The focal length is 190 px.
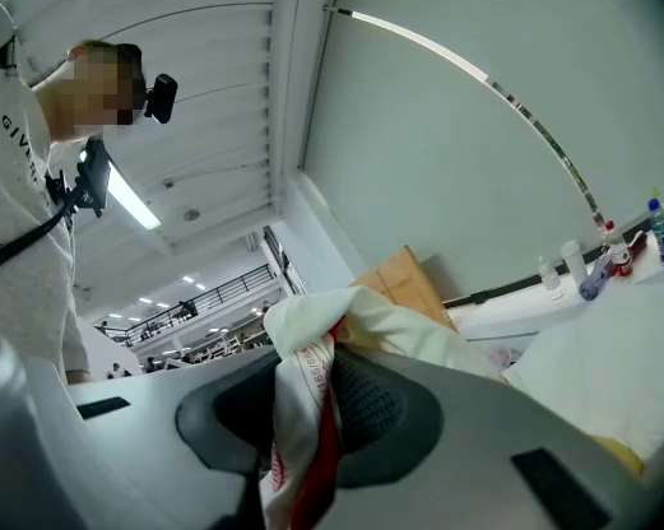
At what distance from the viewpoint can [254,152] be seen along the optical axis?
7.208ft

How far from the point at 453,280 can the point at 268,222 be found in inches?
122.28

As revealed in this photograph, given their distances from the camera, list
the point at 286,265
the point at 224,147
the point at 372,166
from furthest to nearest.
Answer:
1. the point at 286,265
2. the point at 224,147
3. the point at 372,166

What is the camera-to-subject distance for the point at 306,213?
248.1 centimetres

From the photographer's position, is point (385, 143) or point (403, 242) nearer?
point (385, 143)

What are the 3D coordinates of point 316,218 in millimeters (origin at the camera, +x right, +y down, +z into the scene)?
(-183, -571, 2296)

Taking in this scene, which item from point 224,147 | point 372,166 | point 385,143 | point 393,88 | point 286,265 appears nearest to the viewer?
point 393,88

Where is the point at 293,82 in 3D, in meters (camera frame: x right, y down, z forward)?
(-0.323, -1.770, 1.364)

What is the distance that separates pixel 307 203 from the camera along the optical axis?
2.341 metres

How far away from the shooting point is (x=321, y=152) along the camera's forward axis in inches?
76.26

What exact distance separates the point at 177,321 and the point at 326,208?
7.588 metres

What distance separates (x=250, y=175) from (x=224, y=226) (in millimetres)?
1122

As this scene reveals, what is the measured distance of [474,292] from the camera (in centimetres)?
118.3

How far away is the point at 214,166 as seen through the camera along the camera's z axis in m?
1.996

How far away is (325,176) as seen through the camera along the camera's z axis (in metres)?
2.115

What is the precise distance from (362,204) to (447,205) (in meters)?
0.860

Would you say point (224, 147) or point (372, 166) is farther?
point (224, 147)

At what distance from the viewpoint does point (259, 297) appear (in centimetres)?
699.7

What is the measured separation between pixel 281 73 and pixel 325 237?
183.1 cm

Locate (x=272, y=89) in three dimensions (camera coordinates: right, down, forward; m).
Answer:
(-0.582, -1.835, 1.475)

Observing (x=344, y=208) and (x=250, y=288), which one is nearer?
(x=344, y=208)

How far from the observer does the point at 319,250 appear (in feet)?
8.719

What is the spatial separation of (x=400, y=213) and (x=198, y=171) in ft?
7.861
